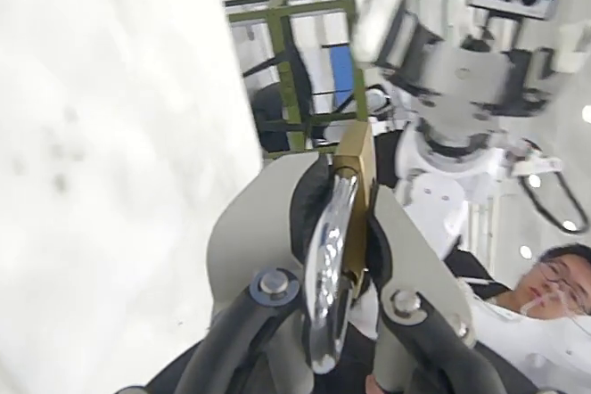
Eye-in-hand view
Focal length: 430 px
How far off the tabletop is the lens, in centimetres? 20.0 cm
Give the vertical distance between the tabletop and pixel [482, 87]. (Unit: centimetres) 27.2 cm
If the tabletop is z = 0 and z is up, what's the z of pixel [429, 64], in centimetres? 23.9 cm
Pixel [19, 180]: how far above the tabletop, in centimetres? 0.0 cm
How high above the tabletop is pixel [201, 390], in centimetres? 16.7 cm
